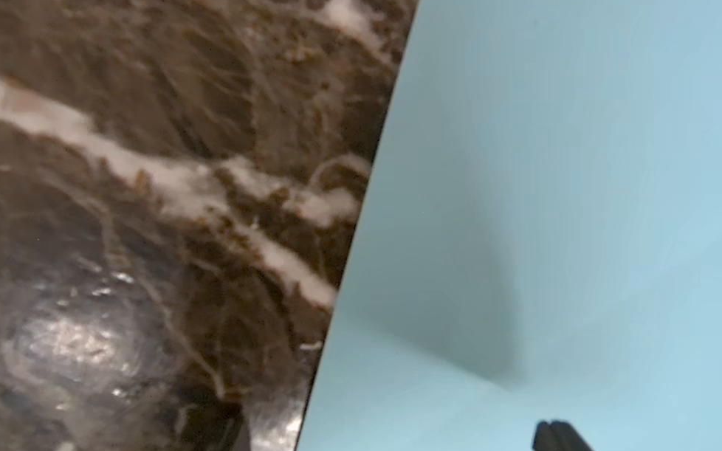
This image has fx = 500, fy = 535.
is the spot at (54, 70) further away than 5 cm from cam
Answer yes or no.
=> Yes
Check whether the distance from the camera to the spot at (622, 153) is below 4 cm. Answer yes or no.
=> No
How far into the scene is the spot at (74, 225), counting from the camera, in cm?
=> Around 8.6 cm
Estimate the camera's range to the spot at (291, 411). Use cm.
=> Around 10.3 cm
